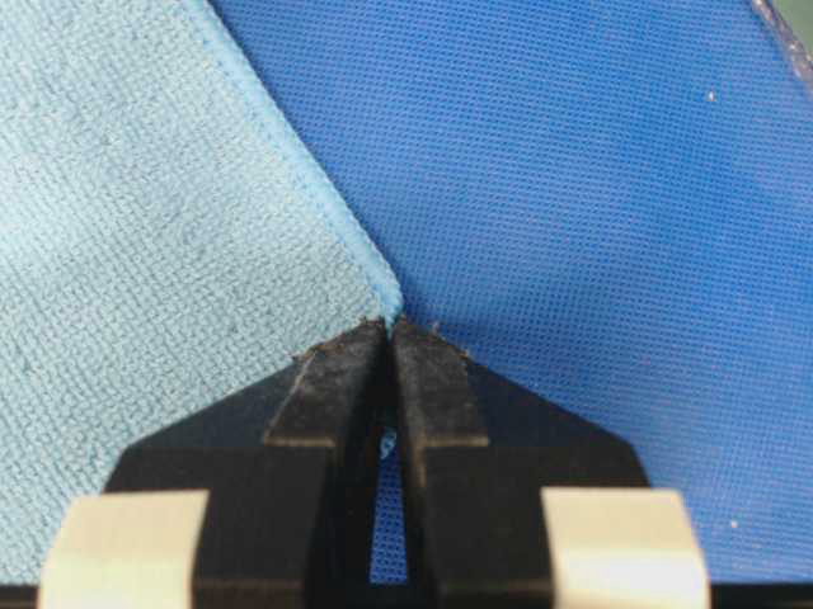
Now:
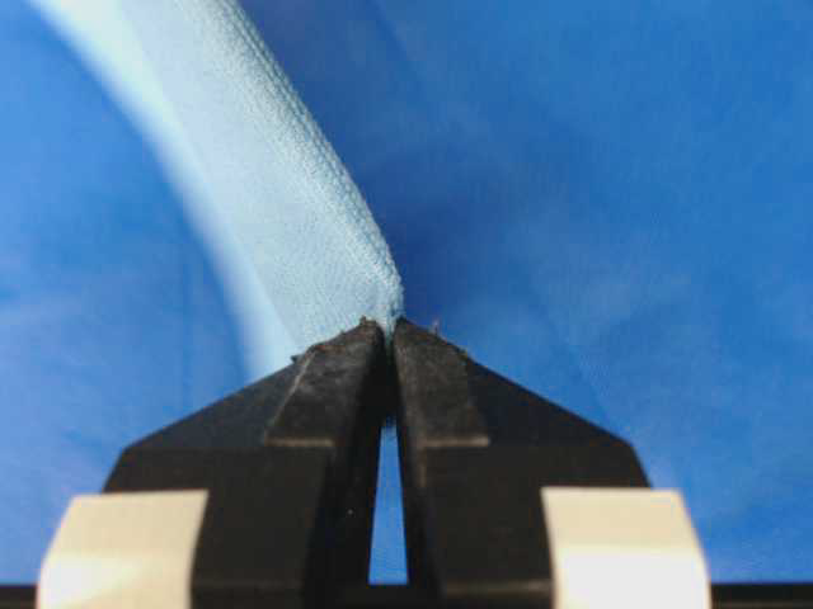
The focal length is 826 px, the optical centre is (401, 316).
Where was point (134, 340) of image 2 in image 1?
out of view
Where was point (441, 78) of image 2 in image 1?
out of view
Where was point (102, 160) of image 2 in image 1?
out of view
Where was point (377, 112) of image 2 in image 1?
out of view
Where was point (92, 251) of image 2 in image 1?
out of view
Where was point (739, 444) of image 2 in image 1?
out of view
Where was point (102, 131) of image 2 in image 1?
out of view
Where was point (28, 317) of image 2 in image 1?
out of view
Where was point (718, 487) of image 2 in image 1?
out of view
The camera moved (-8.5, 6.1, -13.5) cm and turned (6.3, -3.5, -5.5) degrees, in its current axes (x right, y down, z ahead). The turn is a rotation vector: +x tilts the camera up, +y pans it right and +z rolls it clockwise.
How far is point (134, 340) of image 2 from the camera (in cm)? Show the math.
In image 1: out of view, so can't triangulate
Depth by eye: about 28.8 cm
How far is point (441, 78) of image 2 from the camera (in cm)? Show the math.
In image 1: out of view, so can't triangulate
Depth by eye: about 31.0 cm
